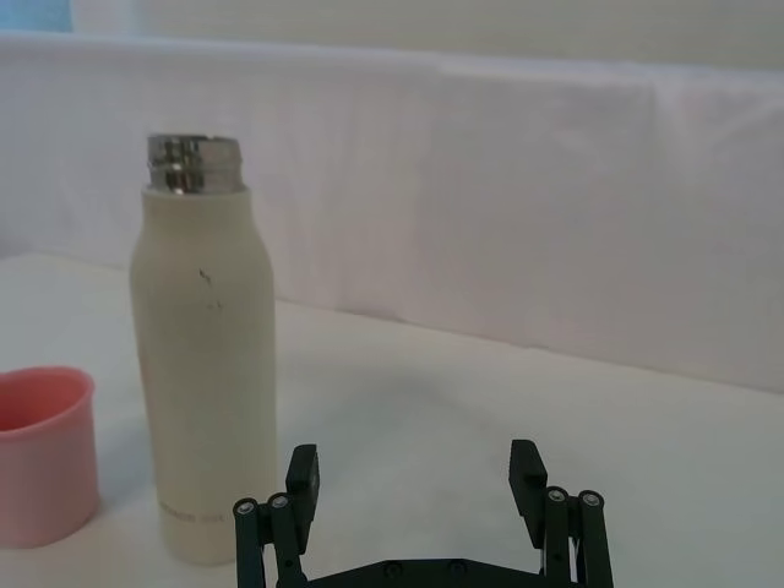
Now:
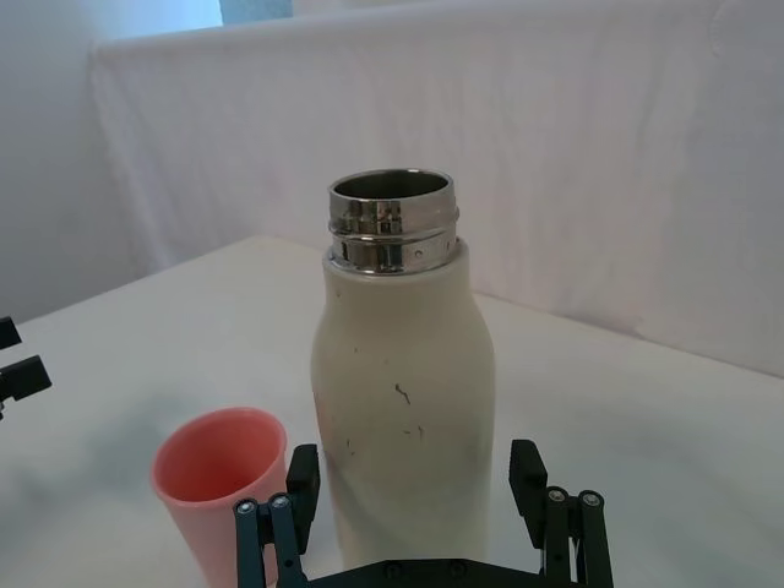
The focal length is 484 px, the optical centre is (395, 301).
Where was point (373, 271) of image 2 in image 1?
[181, 191]
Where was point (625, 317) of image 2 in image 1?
[389, 305]
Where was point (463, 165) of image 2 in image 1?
[253, 182]
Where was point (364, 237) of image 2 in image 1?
[174, 166]
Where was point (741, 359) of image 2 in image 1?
[468, 328]
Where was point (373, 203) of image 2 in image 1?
[181, 143]
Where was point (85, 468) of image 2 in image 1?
out of view
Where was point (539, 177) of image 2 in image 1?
[316, 192]
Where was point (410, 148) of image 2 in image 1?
hidden
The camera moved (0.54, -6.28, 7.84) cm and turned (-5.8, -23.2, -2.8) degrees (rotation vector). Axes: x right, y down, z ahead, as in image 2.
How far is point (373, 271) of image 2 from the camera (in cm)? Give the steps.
Match in image 1: (181, 191)
Lens distortion: small
Corrected for the turn = (181, 191) rotated by (5.8, 23.2, 2.8) degrees = (393, 144)
Parallax in y = 144 − 271 = -127 px
Pixels from centre = 144 − 301 = -157 px
Depth = (focal length × move down − pixels from centre × move ahead) ÷ parallax = (484 × (-6.28) − (-157) × 7.84) ÷ (-127) = (-3039.52 − (-1230.88)) ÷ (-127) = -1808.64 ÷ (-127) = 14.2 cm
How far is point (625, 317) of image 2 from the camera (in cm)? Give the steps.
Match in image 1: (389, 305)
Lens distortion: small
Corrected for the turn = (389, 305) rotated by (5.8, 23.2, 2.8) degrees = (597, 258)
Parallax in y = 258 − 317 = -59 px
Pixels from centre = 258 − 301 = -43 px
Depth = (focal length × move down − pixels from centre × move ahead) ÷ parallax = (484 × (-6.28) − (-43) × 7.84) ÷ (-59) = (-3039.52 − (-337.12)) ÷ (-59) = -2702.4 ÷ (-59) = 45.8 cm
